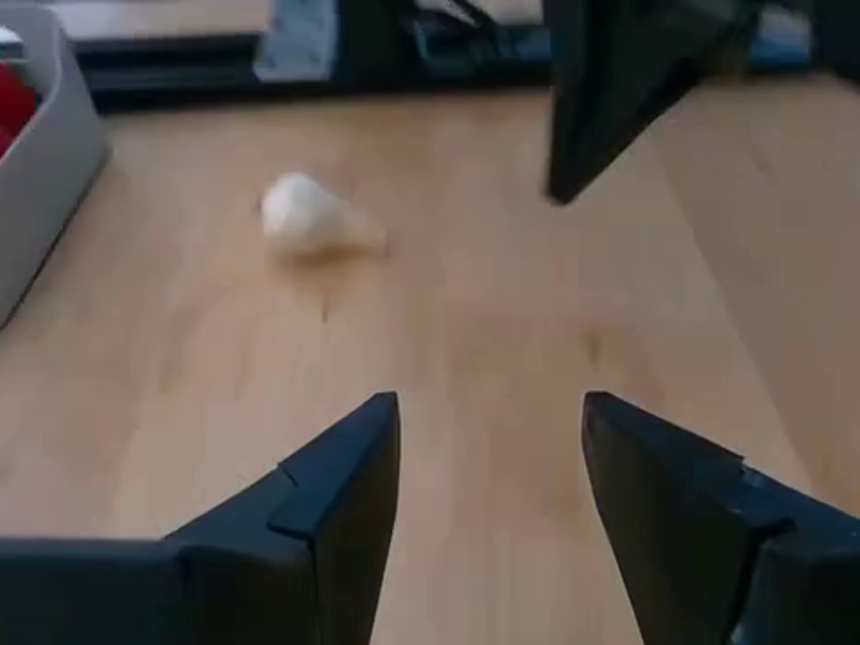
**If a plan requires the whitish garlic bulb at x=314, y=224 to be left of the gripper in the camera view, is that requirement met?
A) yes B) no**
A

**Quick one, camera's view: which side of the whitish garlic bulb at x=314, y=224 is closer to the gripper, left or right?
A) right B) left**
A

